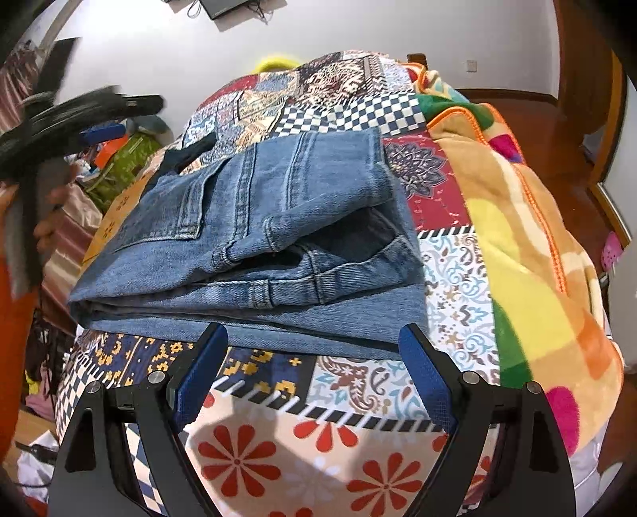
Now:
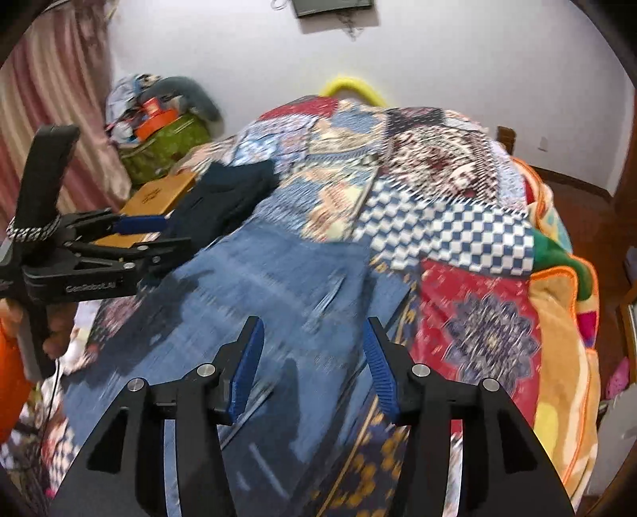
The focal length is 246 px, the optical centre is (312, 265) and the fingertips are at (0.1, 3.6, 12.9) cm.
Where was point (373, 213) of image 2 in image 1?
[284, 127]
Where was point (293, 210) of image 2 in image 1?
[226, 145]
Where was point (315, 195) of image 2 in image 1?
[242, 129]
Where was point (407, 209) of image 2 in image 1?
[311, 117]
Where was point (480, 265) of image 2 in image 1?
[380, 134]
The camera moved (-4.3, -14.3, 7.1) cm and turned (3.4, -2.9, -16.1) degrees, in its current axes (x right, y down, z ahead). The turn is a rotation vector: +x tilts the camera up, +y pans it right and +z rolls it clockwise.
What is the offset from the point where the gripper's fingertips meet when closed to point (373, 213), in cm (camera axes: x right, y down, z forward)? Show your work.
Same point in image 1: (284, 127)
Lens distortion: too large to triangulate
Depth: about 30.1 cm
Right of the camera: about 7.7 cm
Down from the camera: about -6.6 cm
From the fingertips = (right, down, depth) - fingertips = (7.7, -6.6, 30.1) - (0.1, 3.6, 12.9) = (7.6, -10.2, 17.2) cm
Between the fingers? no
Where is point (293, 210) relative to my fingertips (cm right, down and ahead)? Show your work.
Same point in image 1: (226, 145)
Lens distortion: too large to triangulate
Depth: about 31.2 cm
Right of the camera: about -2.5 cm
Down from the camera: about -7.2 cm
From the fingertips = (right, down, depth) - fingertips = (-2.5, -7.2, 31.2) - (0.1, 3.6, 12.9) = (-2.6, -10.8, 18.3) cm
Between the fingers? no
